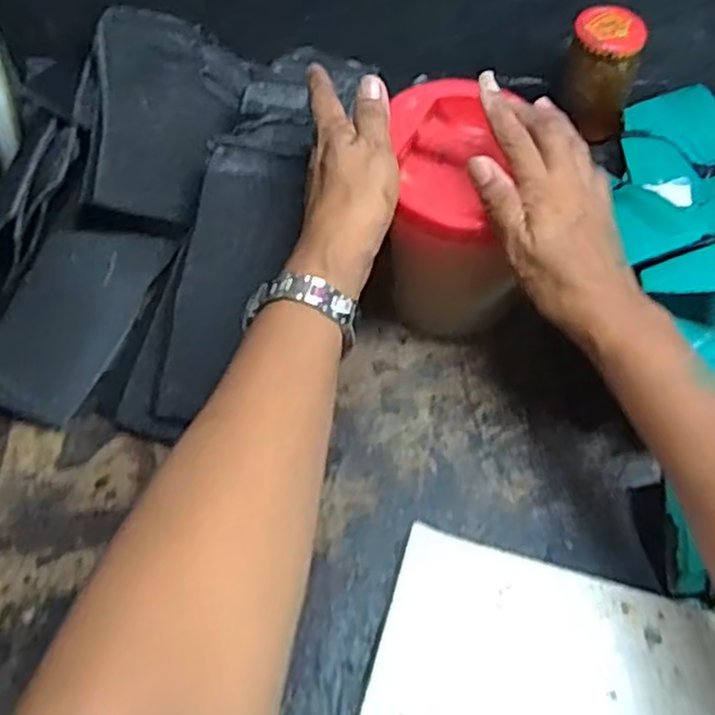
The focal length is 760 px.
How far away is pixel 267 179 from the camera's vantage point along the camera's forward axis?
515 millimetres

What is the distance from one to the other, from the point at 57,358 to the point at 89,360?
0.062 feet

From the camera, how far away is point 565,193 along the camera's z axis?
16.20 inches

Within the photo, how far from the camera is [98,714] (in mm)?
262

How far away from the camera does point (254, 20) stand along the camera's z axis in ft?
2.090

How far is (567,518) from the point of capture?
0.478 meters

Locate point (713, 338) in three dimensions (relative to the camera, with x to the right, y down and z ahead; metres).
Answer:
(0.222, -0.012, 0.452)

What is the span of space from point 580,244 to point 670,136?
0.237 m

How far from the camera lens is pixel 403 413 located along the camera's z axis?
0.515 metres

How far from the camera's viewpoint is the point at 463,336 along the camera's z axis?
54.2 centimetres

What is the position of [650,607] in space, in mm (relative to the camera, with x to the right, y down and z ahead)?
(160, 129, 427)

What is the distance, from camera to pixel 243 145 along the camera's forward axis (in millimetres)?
521

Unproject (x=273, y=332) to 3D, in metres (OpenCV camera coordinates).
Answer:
(-0.035, -0.015, 0.352)

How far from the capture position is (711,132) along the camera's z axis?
0.543m

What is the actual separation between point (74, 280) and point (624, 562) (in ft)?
1.281
